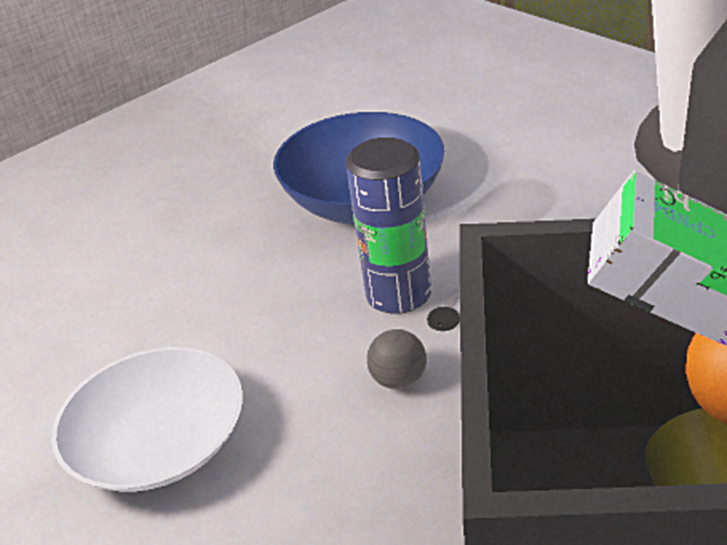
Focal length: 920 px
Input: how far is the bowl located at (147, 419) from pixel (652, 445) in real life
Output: 348 millimetres
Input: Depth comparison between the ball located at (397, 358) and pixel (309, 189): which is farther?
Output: pixel (309, 189)
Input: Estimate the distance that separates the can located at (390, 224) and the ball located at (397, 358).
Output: 99 millimetres
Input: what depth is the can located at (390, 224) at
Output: 667 millimetres
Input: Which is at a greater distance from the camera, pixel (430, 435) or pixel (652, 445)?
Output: pixel (430, 435)
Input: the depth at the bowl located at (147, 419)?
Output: 667 millimetres
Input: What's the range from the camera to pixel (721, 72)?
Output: 483 millimetres
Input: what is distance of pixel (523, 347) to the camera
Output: 567 millimetres
